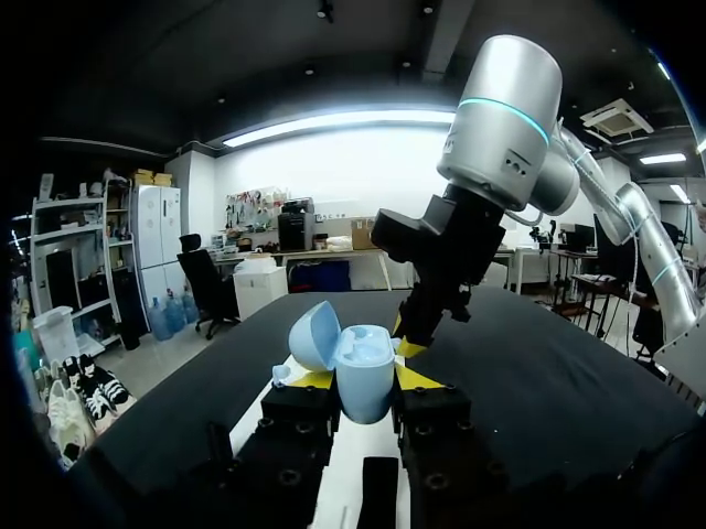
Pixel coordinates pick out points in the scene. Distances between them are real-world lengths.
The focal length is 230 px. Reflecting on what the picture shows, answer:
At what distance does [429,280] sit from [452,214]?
6.3 cm

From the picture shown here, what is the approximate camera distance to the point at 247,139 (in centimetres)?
254.8

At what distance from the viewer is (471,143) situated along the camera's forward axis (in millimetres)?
154

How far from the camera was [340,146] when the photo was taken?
288.9cm

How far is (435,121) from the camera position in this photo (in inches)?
106.08

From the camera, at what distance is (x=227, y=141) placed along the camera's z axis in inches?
96.50

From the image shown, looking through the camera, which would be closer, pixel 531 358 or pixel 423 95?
pixel 531 358

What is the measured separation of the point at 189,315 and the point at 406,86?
13.399 ft

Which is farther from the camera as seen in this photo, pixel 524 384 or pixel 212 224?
pixel 212 224

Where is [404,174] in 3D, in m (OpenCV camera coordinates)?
(0.468, -1.376, 2.877)

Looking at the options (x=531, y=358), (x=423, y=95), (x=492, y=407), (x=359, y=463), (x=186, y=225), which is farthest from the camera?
(x=186, y=225)

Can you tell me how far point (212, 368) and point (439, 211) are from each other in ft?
1.185

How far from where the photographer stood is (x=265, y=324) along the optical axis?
1.472ft

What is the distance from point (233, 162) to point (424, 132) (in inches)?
119.52

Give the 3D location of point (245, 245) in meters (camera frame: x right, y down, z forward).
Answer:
(-1.837, -0.482, 3.096)

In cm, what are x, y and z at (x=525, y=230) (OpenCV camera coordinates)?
(216.4, -64.7, 265.5)

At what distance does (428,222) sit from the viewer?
0.210m

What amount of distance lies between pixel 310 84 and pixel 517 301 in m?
3.486

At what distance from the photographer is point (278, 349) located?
34.2 cm

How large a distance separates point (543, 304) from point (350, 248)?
268.1cm

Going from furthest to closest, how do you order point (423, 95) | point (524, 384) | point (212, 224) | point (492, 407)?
point (212, 224), point (423, 95), point (524, 384), point (492, 407)

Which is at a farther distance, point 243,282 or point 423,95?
point 423,95

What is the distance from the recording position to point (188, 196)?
2.526 metres
